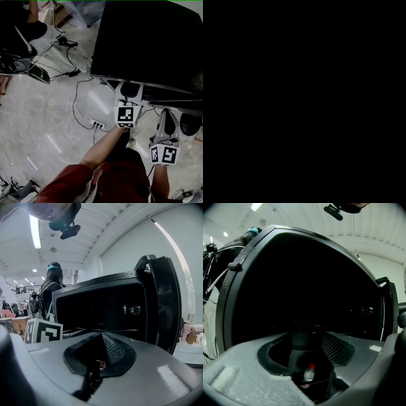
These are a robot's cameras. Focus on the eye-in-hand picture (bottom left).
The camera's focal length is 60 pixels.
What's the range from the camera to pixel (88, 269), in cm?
213.1 cm
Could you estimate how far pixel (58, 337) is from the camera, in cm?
10.5 cm
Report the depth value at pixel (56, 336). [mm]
102 mm
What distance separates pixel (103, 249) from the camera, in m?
1.447 m
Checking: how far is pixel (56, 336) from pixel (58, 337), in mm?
5 mm
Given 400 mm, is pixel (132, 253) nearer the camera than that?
no
